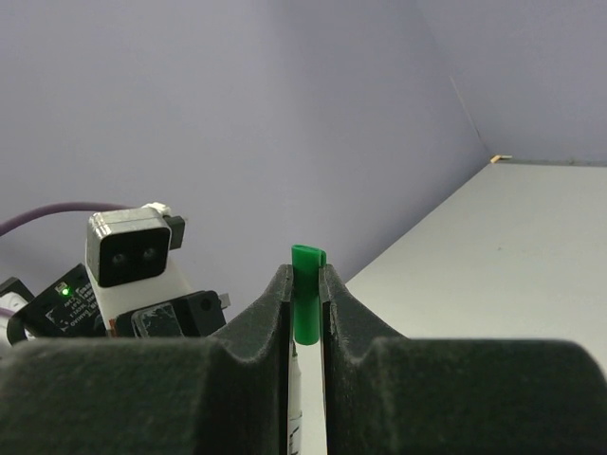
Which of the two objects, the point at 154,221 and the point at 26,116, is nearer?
the point at 154,221

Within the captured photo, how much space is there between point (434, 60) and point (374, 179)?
27.8cm

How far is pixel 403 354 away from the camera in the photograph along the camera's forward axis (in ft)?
0.115

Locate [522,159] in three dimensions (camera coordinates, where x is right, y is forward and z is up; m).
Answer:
(0.451, 0.783, 0.155)

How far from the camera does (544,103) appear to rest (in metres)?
0.649

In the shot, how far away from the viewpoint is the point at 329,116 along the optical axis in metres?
0.731

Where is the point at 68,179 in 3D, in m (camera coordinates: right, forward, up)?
(-0.405, 0.619, 0.089)

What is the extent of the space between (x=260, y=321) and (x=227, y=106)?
64.9cm

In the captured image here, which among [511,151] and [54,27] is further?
[511,151]

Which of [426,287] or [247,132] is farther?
[247,132]

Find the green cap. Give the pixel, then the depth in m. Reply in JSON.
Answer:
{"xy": [305, 295], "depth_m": 0.146}

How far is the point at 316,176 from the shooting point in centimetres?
74.9

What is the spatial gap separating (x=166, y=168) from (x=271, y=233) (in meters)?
0.231

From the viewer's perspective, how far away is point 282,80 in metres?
0.691

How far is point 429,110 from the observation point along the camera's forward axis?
792 millimetres

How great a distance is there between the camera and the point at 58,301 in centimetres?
26.4

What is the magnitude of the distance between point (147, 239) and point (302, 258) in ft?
0.396

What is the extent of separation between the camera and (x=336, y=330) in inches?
3.23
